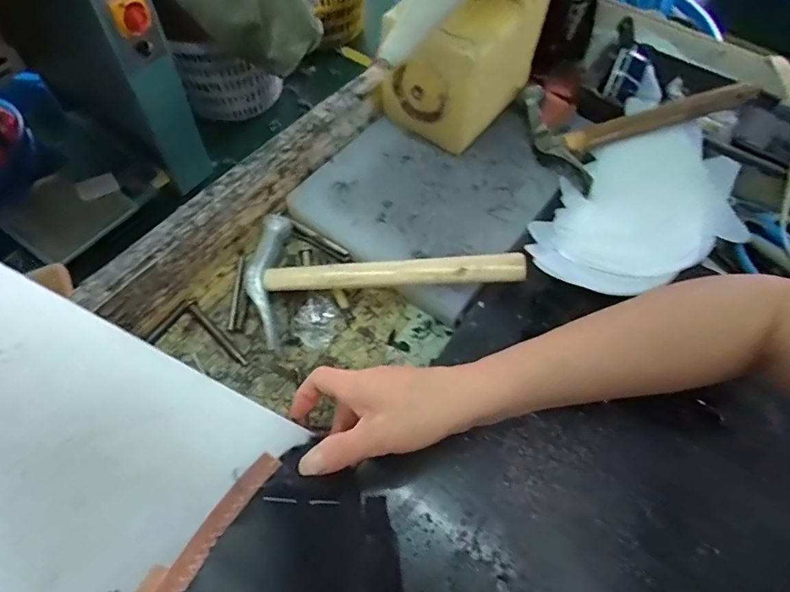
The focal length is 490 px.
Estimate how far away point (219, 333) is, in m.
0.42
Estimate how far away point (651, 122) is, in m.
0.49
